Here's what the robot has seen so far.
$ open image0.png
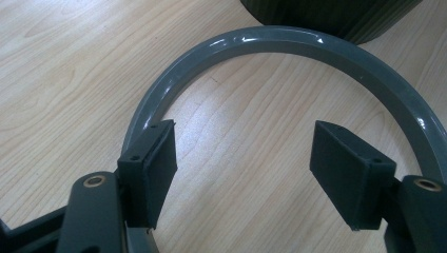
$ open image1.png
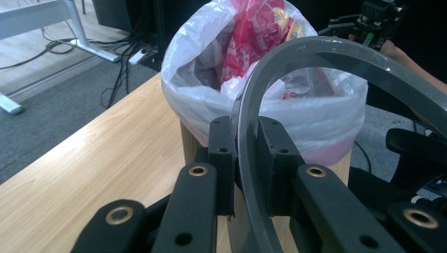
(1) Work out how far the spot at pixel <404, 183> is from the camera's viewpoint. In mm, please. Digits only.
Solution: 650
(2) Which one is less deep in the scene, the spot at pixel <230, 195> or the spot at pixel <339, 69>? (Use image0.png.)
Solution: spot at pixel <230, 195>
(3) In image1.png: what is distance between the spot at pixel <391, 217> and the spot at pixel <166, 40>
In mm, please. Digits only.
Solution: 1893
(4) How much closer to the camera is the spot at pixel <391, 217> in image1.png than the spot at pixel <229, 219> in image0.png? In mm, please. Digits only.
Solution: 112
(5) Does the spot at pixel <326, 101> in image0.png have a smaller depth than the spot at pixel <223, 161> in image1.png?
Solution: no
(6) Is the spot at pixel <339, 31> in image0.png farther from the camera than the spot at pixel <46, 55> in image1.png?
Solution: no
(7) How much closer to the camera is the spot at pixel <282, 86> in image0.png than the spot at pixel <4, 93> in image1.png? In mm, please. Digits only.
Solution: 1262
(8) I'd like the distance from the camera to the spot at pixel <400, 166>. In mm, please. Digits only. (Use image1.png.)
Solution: 645
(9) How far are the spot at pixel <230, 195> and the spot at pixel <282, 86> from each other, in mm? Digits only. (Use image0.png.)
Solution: 107
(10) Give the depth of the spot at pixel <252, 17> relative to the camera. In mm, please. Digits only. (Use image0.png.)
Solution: 234
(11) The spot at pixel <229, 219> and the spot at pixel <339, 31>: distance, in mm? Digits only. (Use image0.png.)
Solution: 189
